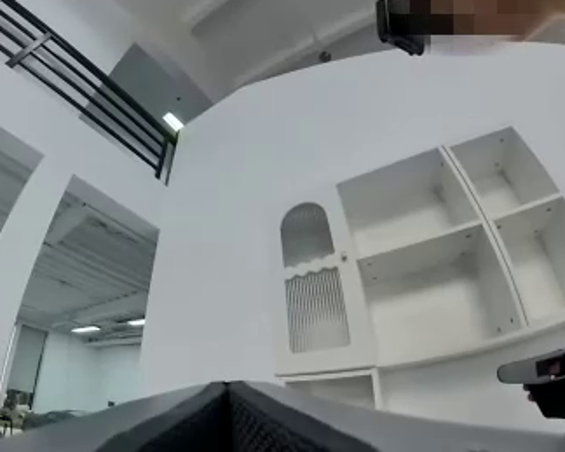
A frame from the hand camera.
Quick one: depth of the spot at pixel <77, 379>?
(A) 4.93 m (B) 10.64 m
A
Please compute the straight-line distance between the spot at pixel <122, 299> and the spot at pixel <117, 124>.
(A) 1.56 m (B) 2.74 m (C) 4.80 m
B
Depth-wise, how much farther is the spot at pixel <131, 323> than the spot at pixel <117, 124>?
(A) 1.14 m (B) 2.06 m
B
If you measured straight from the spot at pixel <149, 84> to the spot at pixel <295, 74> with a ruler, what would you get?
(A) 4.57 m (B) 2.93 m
B
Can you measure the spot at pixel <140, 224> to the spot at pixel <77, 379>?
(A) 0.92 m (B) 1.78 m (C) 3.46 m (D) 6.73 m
D
